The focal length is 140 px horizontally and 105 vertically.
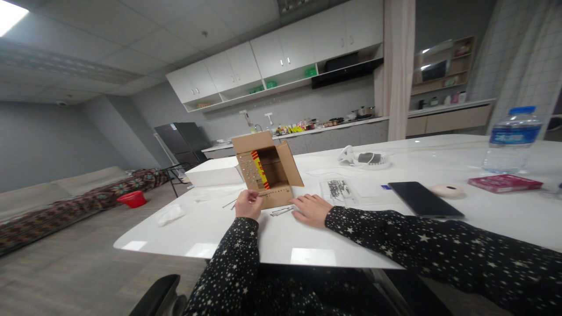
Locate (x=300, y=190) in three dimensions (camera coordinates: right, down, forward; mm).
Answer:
(74, 154, 527)

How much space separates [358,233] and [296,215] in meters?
0.155

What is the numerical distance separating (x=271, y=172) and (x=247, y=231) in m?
0.369

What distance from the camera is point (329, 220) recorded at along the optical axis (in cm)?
31.6

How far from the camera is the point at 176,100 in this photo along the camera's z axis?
2.621 metres

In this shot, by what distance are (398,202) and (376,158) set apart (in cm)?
26.6

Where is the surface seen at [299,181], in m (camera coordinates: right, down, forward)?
(0.059, 0.089, 0.432)

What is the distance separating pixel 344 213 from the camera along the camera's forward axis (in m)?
0.315

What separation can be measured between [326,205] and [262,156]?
420mm

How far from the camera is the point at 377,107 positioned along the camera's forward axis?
7.478ft

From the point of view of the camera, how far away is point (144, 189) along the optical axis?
152.12 inches

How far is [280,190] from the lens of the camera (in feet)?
1.618

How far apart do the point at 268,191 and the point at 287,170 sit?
12.9cm

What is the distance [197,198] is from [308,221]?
589mm

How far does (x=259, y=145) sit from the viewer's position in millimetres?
498

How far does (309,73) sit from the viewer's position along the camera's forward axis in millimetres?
2135

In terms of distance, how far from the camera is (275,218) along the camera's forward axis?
15.98 inches

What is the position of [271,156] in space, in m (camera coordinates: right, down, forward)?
(-0.041, -0.024, 0.630)
